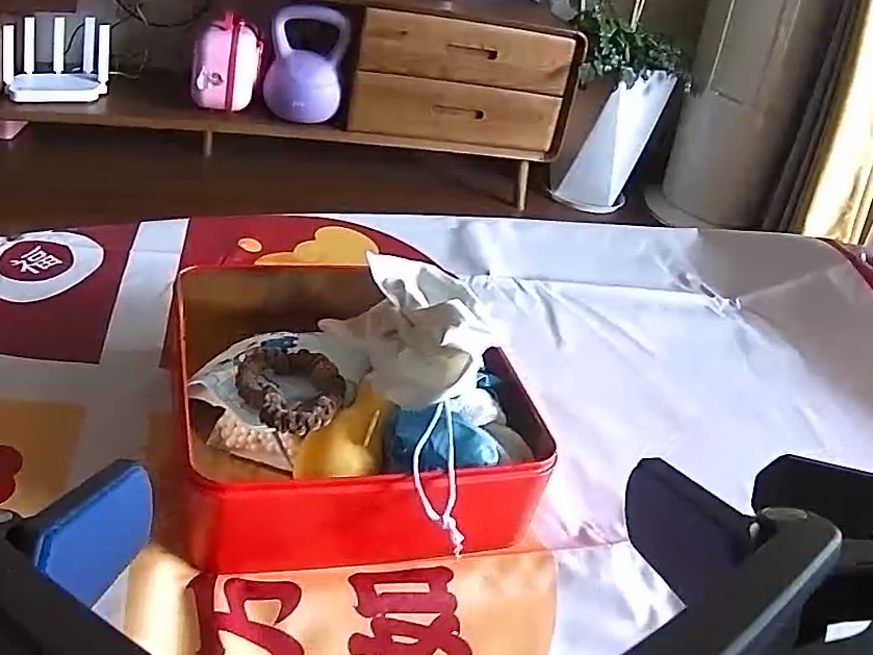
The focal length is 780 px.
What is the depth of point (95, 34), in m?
1.71
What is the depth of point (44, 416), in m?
0.42
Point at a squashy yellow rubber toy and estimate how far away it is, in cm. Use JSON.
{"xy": [348, 445], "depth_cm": 37.8}
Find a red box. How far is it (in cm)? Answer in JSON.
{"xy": [354, 521], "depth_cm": 34.8}
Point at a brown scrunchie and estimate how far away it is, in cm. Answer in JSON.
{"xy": [261, 366], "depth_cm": 42.1}
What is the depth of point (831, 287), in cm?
64.0
